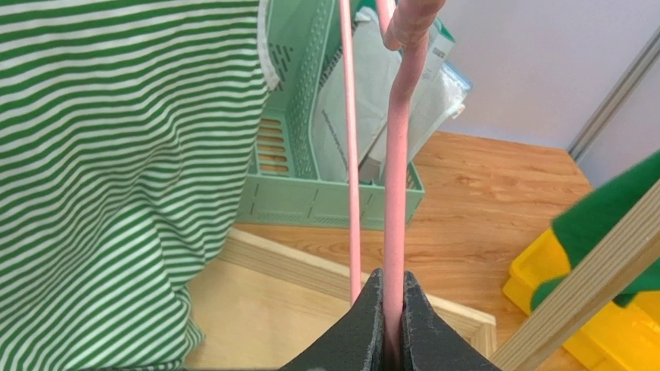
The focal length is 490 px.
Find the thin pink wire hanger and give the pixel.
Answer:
(398, 180)

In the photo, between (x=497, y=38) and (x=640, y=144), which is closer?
(x=497, y=38)

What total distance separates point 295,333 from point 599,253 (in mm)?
356

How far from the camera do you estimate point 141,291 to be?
1.500 feet

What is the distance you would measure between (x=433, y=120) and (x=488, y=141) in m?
0.375

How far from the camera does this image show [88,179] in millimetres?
388

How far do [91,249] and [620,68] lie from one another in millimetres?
1066

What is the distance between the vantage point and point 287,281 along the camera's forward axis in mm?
639

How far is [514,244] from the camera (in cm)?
83.0

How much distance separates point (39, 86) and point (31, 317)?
0.183m

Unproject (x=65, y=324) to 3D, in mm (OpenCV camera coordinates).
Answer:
(-213, 114, 422)

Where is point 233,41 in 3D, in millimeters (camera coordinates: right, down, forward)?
(-77, -118, 427)

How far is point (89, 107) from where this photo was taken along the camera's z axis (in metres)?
0.352

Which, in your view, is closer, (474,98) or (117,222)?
(117,222)

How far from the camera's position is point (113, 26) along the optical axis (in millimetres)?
327

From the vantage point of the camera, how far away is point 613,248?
0.373 meters

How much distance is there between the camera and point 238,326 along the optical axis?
0.579 m

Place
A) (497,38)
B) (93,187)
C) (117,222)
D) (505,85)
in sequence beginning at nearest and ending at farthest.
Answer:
1. (93,187)
2. (117,222)
3. (497,38)
4. (505,85)
